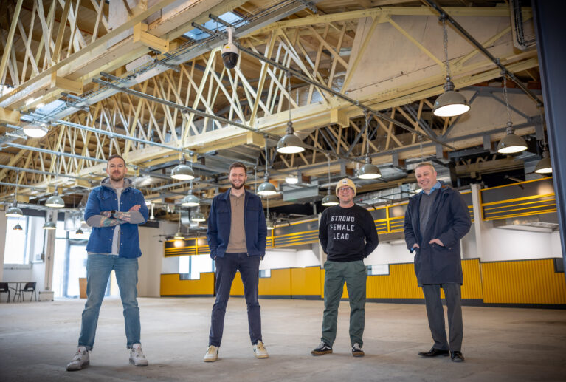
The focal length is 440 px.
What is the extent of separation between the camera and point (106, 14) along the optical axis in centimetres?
983

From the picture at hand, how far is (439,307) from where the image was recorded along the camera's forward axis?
155 inches

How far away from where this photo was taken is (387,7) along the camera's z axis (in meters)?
7.60

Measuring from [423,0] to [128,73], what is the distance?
4867mm

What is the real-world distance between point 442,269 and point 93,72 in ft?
21.0

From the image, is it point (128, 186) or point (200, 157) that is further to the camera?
point (200, 157)

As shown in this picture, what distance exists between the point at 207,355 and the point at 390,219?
12224mm

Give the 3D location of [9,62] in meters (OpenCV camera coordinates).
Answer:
(-5.08, -2.38, 8.13)

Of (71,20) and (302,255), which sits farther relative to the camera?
(302,255)

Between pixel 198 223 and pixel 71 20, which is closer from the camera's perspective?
pixel 71 20

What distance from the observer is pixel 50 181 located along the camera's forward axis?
16.0m

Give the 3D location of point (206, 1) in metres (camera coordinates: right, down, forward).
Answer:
(-0.95, -2.34, 5.44)

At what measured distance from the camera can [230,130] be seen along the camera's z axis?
10.4m

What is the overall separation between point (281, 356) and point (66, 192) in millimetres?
16271

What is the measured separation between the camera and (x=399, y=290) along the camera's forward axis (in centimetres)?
1436

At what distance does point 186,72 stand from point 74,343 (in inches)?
280

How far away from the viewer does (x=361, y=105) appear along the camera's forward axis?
28.0ft

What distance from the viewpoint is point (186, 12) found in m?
5.69

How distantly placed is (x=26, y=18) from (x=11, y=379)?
891 centimetres

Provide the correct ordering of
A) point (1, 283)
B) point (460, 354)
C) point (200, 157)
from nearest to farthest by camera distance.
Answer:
point (460, 354) → point (200, 157) → point (1, 283)

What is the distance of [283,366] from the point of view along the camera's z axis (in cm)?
348

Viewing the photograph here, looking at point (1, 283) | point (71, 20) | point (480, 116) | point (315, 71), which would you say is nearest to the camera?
point (71, 20)

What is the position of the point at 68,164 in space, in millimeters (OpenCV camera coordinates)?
(-7475, -928, 15329)
